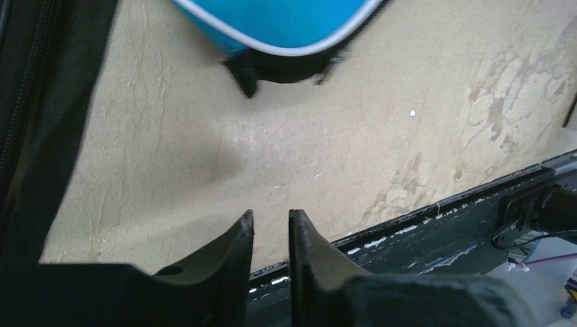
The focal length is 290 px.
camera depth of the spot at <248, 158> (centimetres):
17.9
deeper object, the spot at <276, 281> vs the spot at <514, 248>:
spot at <514, 248>
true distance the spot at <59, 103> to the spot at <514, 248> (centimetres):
51.3
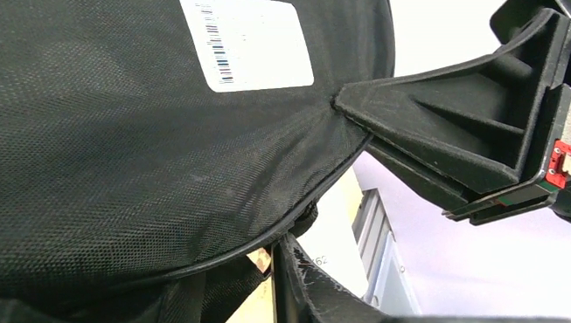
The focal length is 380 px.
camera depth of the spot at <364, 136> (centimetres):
17.3
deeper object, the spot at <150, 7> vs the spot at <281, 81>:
spot at <281, 81>
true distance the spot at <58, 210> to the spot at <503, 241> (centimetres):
60.3
